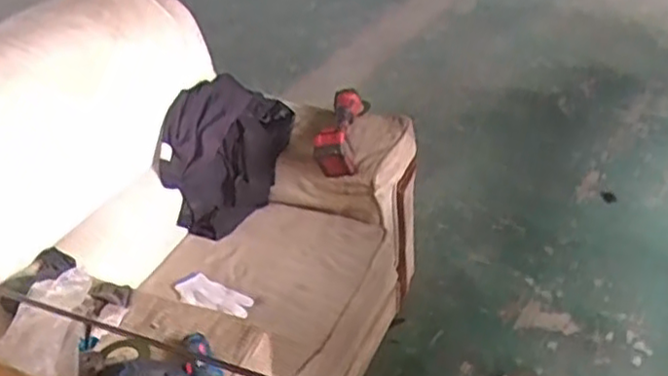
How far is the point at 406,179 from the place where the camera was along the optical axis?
1.904 m

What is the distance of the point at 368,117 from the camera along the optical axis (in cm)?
191.1

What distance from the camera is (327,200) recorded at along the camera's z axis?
1779 millimetres

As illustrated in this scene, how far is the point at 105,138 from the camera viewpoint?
5.414 feet

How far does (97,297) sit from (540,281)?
51.21 inches

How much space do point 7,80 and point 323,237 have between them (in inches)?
31.22

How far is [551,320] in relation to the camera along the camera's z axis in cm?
192.5

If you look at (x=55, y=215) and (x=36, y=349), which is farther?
(x=55, y=215)

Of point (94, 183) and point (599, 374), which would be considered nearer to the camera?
point (94, 183)

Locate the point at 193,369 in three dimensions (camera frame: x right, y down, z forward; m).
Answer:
(-0.241, 0.311, 1.165)

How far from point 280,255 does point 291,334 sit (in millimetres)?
202

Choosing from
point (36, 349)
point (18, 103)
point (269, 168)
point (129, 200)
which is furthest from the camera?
point (269, 168)

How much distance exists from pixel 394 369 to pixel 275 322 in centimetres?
44.1

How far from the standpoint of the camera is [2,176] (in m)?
1.448

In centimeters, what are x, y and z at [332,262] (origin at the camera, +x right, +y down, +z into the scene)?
(-0.4, 17.9, 163.1)

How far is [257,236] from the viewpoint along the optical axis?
1.714 metres

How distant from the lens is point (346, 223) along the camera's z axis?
1.740 m

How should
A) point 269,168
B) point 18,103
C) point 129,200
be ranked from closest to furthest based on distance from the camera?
point 18,103
point 129,200
point 269,168

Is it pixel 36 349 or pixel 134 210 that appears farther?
pixel 134 210

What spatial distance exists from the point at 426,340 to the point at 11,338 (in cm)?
110.7

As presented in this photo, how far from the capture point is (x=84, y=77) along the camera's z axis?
1624 mm

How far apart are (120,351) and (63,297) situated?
145mm

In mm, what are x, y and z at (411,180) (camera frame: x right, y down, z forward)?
(224, -21, 1968)
